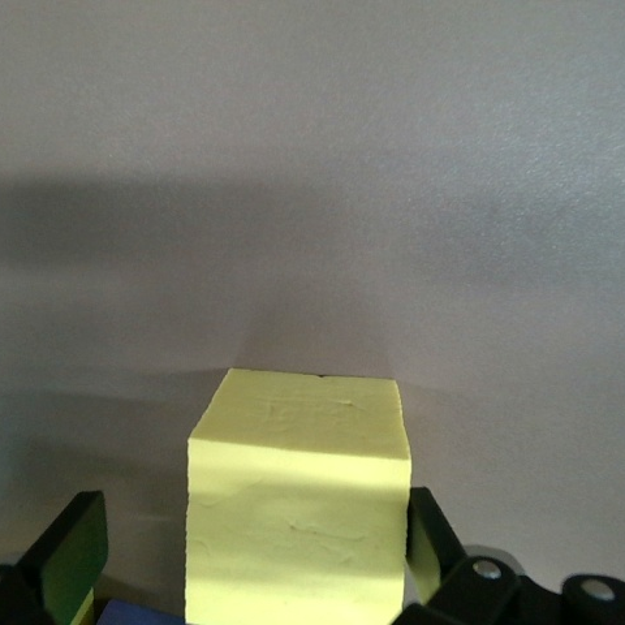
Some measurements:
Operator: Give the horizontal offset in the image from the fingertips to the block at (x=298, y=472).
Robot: Probably 1.3 centimetres to the right.
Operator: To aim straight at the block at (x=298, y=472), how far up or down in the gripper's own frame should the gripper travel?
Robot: Shift 2.1 centimetres up to line up.
